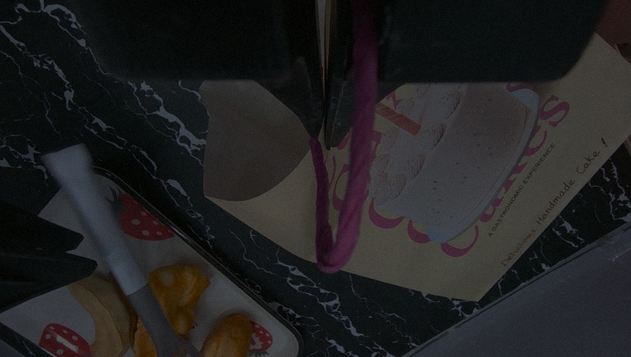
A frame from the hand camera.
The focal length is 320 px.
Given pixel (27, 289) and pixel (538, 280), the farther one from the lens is pixel (538, 280).
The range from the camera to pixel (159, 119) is 33.5 centimetres.
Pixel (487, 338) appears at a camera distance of 39.9 centimetres.
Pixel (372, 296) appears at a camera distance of 40.4 centimetres.
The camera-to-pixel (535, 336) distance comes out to 36.9 centimetres.
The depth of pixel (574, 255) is 38.5 centimetres.
